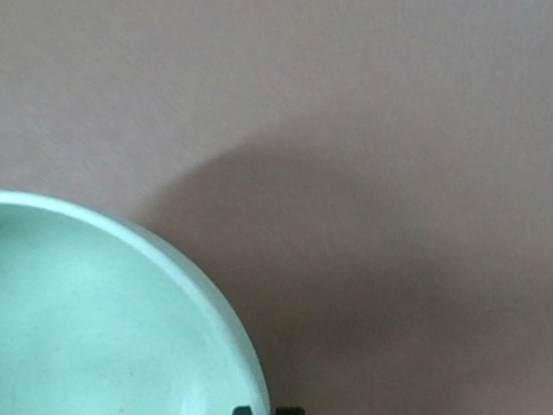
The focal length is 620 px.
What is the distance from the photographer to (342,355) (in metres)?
0.217

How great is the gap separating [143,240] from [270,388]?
0.334 ft

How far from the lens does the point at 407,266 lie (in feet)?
0.682

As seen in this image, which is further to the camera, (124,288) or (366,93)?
(366,93)

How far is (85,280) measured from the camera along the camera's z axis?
0.181 meters

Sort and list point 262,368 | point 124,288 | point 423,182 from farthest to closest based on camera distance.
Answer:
point 262,368 → point 423,182 → point 124,288

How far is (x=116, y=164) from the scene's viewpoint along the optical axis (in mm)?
227

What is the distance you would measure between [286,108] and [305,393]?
0.102 meters

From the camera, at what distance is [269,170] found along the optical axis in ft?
0.703

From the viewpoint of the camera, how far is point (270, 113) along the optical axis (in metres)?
0.211

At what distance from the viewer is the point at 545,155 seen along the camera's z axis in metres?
0.193

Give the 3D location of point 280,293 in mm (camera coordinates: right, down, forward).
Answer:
(2, 31, 220)

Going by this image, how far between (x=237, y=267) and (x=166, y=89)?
0.068 metres

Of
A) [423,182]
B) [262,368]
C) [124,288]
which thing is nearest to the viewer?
[124,288]

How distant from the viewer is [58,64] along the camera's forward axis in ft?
0.744

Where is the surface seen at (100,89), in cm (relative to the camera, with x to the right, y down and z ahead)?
(-6.3, -4.2, 22.4)

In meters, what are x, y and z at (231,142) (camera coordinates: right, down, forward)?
(-0.015, -0.023, 0.216)

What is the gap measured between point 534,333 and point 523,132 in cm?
6.7

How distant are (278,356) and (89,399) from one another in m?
0.067

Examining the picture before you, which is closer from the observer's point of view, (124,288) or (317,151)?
(124,288)

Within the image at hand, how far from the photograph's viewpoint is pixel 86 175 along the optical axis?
9.06 inches

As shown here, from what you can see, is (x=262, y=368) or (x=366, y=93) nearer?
(x=366, y=93)

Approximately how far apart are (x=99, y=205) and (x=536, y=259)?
0.509ft
